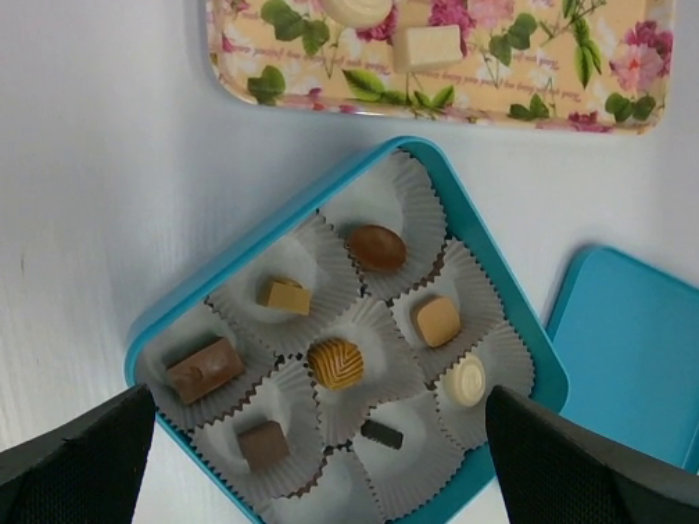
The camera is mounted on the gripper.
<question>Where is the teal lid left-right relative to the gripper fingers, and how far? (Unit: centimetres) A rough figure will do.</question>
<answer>That's 24cm right.</answer>
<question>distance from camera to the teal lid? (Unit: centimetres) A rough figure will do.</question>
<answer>I'd estimate 40cm.</answer>
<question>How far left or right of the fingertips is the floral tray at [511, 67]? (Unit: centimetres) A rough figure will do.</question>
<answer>Looks like 11cm right.</answer>
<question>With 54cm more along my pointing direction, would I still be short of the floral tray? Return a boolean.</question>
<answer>False</answer>
